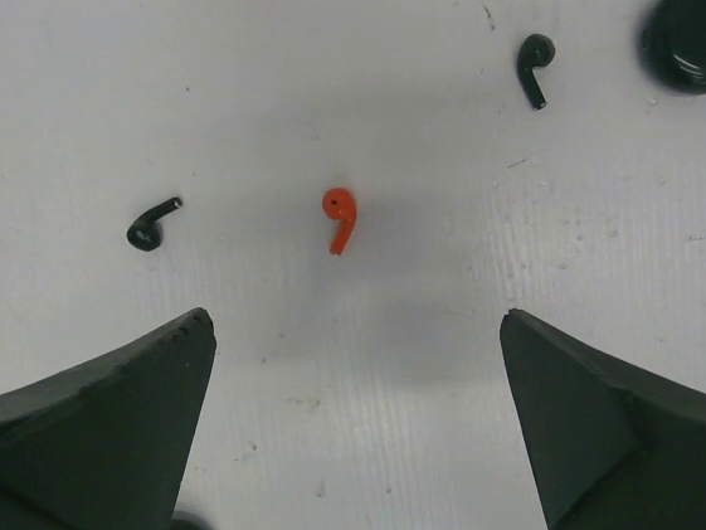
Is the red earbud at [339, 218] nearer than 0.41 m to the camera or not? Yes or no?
yes
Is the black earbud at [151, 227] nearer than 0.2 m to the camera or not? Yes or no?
no
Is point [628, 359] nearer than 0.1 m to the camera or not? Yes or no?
no
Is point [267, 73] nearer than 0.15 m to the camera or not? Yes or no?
no
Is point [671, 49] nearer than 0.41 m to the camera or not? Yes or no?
yes
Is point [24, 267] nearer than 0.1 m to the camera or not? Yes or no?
no
